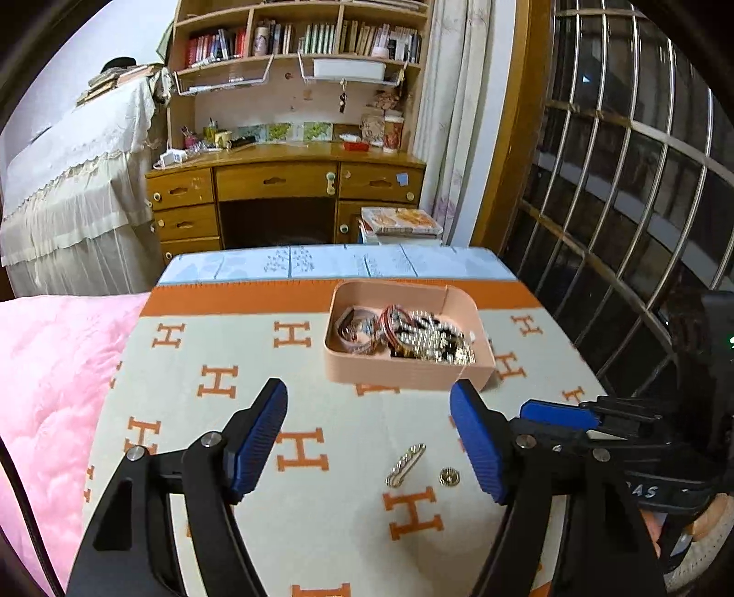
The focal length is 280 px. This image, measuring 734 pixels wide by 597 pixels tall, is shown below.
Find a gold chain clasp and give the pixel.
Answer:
(406, 464)

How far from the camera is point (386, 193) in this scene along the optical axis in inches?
41.97

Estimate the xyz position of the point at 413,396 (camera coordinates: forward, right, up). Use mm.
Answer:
(287, 51, -90)

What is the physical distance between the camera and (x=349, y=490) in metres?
0.206

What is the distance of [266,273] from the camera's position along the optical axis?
43.5 cm

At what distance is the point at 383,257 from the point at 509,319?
0.806ft

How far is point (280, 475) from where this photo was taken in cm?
20.9

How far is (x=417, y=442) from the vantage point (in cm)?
24.6

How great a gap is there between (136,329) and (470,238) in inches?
42.24

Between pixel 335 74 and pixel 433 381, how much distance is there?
1.245 metres

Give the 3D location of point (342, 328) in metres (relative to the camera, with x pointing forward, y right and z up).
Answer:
(0.333, -0.026, -0.019)

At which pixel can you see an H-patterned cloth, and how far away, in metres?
(285,542), 0.162 metres

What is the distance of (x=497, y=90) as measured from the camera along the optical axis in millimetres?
686

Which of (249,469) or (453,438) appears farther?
(453,438)

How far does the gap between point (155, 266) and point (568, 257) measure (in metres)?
1.678

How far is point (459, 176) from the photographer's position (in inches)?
38.85

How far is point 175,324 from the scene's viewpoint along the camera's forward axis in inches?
12.76

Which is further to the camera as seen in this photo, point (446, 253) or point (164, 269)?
point (164, 269)

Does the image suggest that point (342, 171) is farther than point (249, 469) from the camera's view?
Yes
